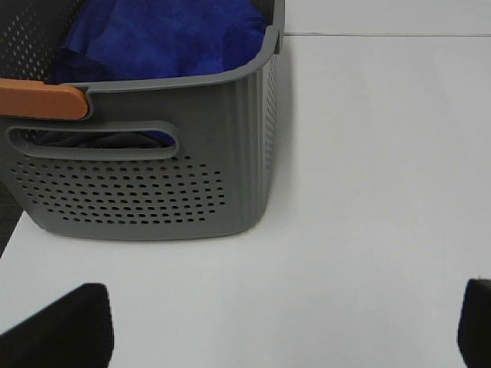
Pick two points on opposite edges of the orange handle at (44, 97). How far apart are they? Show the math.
Physical span ~ 2.5 cm
Edges: (43, 119), (45, 83)
Span in pixels = sqrt((45 - 43)**2 + (119 - 83)**2) = 36 px
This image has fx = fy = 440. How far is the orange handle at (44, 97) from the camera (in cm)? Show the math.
Depth = focal length * physical span / span in pixels = 440 * 2.5 / 36 = 30.6 cm
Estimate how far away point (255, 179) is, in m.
0.387
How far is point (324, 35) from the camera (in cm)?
68.4
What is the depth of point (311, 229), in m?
0.438
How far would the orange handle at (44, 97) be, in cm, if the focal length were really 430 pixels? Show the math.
Depth = focal length * physical span / span in pixels = 430 * 2.5 / 36 = 29.9 cm
